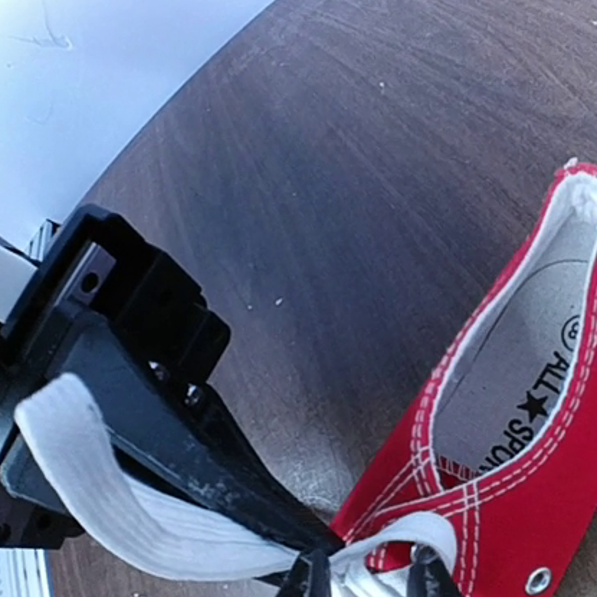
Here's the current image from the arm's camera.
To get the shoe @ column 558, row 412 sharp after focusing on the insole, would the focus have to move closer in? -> yes
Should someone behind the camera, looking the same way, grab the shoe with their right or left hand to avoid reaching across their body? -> right
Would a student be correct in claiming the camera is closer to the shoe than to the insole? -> yes
